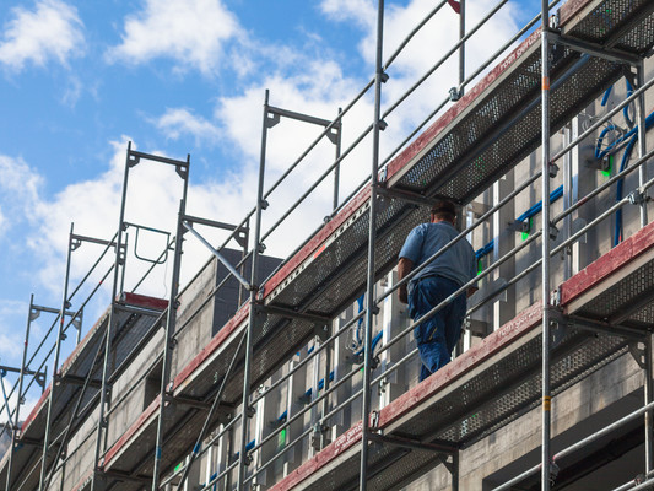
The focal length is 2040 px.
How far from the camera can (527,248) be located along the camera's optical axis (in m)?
15.8

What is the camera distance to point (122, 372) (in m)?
28.5

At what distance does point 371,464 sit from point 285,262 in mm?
3195

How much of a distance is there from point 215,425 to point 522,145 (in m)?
8.03

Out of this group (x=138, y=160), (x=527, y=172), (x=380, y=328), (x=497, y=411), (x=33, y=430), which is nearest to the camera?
(x=497, y=411)

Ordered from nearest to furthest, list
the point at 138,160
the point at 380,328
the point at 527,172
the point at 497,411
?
the point at 497,411
the point at 527,172
the point at 380,328
the point at 138,160

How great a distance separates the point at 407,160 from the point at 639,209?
7.16 ft

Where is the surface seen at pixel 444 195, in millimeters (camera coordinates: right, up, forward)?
(928, 391, 16081)

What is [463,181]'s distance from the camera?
15.8 metres

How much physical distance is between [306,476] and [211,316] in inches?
347

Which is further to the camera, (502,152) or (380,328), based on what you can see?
(380,328)

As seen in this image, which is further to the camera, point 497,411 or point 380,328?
point 380,328

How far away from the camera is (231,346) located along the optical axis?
1915 centimetres

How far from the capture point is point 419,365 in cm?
1757

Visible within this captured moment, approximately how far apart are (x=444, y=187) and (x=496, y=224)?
75 centimetres

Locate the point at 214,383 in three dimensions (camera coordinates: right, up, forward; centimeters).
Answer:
(-114, -139, 2056)

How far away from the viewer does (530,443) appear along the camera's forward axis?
14809mm

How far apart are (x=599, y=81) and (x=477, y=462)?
3.47m

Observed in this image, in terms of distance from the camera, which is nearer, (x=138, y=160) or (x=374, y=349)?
(x=374, y=349)

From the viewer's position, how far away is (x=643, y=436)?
14.3 m

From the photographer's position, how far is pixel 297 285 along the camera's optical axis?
1782 centimetres

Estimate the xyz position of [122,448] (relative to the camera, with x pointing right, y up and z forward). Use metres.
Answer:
(-2.30, -2.28, 22.95)

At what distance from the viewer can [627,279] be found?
11283 millimetres
